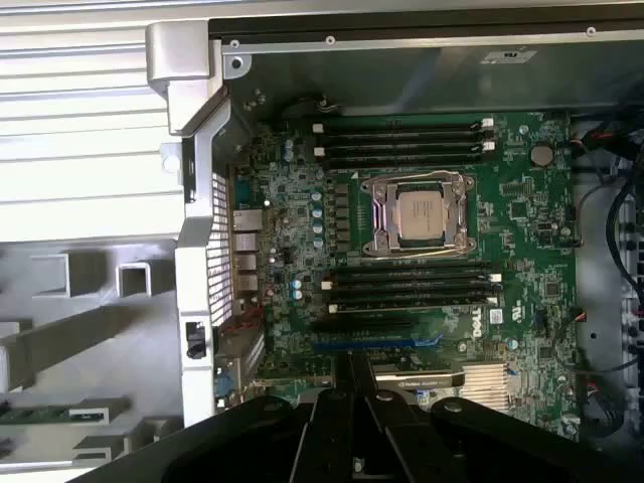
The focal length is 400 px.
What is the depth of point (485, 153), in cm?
35.3
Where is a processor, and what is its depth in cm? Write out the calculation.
Location: (422, 213)
Opposite edges: (419, 191), (421, 238)
Span in pixels = sqrt((421 - 419)^2 + (238 - 191)^2) = 47 px
True span: about 4.2 cm
Distance = focal length * true span / span in pixels = 400 * 4.2 / 47 = 35.7 cm
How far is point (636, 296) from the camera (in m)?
0.349
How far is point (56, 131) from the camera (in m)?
0.380
